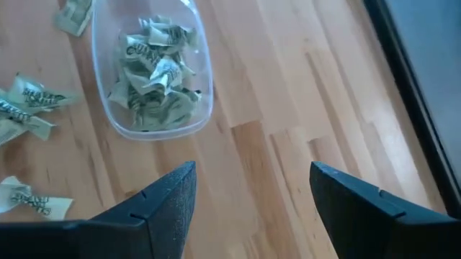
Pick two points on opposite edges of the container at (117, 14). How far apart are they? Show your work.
Physical size ≈ 12.0 cm
Opposite edges: (94, 70), (211, 70)
Size in the image = 211 - 94 = 117 px
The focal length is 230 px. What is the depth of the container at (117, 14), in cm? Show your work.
Depth = focal length · physical size / size in the image = 230 · 12.0 / 117 = 23.6 cm
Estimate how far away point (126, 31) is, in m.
0.25
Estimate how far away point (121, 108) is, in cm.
23.5
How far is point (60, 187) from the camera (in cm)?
20.8
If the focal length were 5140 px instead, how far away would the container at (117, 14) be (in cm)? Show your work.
Depth = focal length · physical size / size in the image = 5140 · 12.0 / 117 = 527.2 cm
